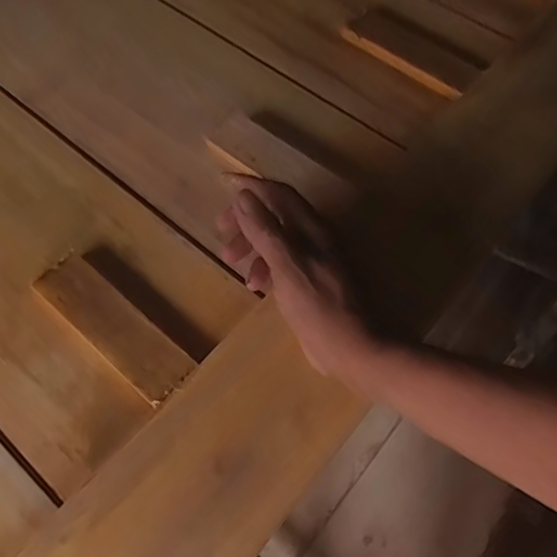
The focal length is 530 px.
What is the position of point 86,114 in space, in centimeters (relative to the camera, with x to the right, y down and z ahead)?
(-19.2, -16.4, 52.8)

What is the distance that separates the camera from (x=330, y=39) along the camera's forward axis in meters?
0.58

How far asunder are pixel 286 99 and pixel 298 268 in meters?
0.27

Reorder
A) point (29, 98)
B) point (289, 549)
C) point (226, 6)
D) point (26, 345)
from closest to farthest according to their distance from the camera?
point (26, 345) < point (29, 98) < point (226, 6) < point (289, 549)

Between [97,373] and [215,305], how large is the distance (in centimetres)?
10.5

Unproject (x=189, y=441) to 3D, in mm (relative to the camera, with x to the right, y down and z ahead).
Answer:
(-61, 112, 364)

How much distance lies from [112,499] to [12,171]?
1.053 feet

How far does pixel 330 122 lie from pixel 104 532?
0.41 m

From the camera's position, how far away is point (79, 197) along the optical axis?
1.585ft

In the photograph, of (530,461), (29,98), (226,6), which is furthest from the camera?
(226,6)

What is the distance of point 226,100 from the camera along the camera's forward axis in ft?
1.77

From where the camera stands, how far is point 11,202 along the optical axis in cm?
47.9

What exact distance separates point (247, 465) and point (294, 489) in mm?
36

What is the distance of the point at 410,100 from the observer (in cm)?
54.1

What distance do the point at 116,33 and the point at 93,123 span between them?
0.13 m

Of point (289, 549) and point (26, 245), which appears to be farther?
point (289, 549)

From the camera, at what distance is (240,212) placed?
1.161 ft

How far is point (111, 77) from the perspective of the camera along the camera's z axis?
55.0cm

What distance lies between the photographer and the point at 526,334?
1211 mm

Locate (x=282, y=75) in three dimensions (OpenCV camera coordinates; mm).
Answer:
(4, -214, 556)

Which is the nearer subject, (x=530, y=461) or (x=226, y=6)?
(x=530, y=461)

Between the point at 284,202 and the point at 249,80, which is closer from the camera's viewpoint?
the point at 284,202

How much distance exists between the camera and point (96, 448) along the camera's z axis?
37.9cm
